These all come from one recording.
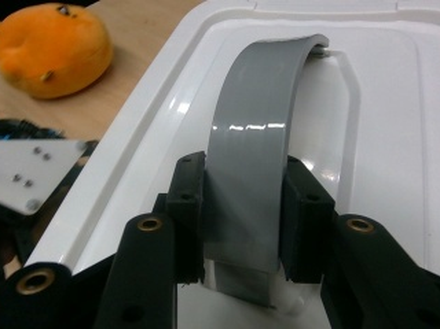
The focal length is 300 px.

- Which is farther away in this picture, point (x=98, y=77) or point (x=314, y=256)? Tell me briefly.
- I think point (x=98, y=77).
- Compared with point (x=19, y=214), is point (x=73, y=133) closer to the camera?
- No
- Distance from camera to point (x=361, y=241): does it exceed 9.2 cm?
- No
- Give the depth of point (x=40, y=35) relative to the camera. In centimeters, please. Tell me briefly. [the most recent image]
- I'd say 34.4 cm.
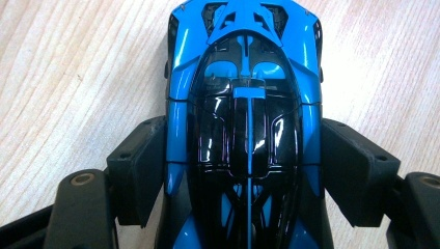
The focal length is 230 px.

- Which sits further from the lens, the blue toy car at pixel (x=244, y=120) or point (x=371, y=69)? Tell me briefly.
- Point (x=371, y=69), by depth.
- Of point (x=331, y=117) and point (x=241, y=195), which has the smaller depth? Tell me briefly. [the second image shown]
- Point (x=241, y=195).
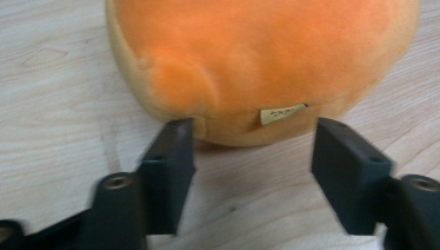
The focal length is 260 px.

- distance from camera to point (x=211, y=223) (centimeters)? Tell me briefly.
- The depth is 13.4 cm.
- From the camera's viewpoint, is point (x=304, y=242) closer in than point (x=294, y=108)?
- No
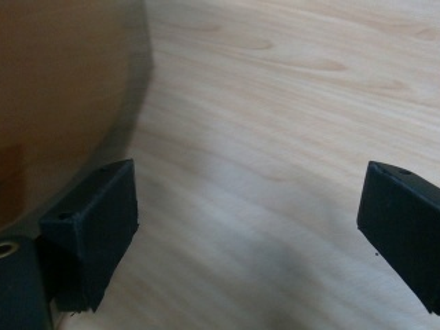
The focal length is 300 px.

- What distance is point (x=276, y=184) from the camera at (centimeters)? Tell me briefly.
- Its depth is about 14.4 cm.
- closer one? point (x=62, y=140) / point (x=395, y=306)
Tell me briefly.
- Point (x=395, y=306) is the nearer one.
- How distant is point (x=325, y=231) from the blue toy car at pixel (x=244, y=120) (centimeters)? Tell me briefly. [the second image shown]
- Just about 4.8 cm.
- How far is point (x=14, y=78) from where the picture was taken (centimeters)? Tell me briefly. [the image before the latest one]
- It's roughly 18.6 cm from the lens.
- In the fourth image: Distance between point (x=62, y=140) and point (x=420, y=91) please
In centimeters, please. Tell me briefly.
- roughly 20.6 cm
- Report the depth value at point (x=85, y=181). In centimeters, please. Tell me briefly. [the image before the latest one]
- Point (x=85, y=181) sits about 14.8 cm away.
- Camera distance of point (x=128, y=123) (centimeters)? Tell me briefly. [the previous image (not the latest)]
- Roughly 16.5 cm.
